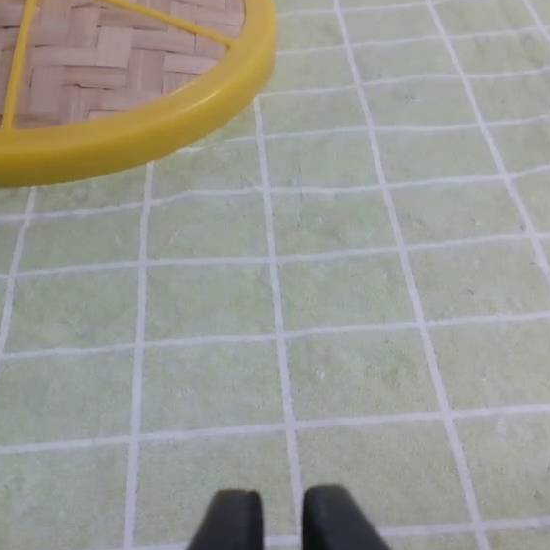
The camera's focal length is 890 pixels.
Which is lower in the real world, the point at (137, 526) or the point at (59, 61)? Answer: The point at (137, 526).
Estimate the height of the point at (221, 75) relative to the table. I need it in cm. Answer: Approximately 1.6 cm.
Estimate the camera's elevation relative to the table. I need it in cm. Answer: Approximately 21.5 cm.
